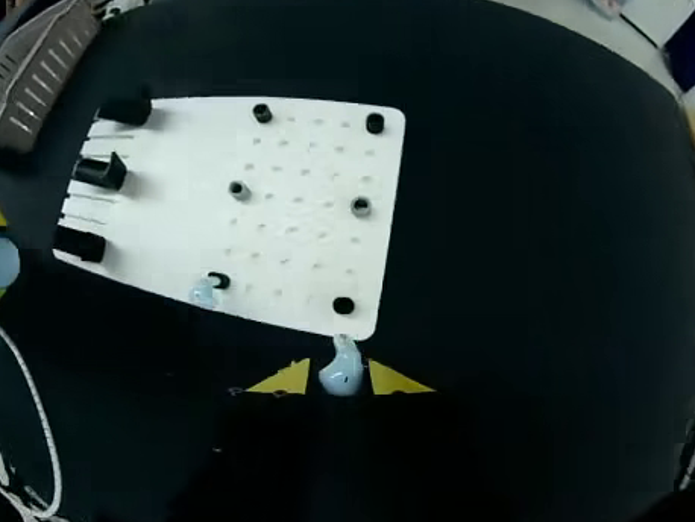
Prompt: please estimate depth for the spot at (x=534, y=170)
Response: 20.1 cm

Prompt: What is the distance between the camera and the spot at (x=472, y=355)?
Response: 18.7 cm

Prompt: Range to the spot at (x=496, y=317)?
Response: 18.9 cm

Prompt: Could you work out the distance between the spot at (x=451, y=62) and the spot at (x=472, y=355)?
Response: 22.5 cm

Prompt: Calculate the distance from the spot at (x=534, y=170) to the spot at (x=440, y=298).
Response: 12.0 cm

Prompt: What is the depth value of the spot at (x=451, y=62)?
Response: 21.7 cm

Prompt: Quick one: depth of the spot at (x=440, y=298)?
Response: 19.3 cm

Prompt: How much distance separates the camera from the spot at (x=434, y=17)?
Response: 22.7 cm

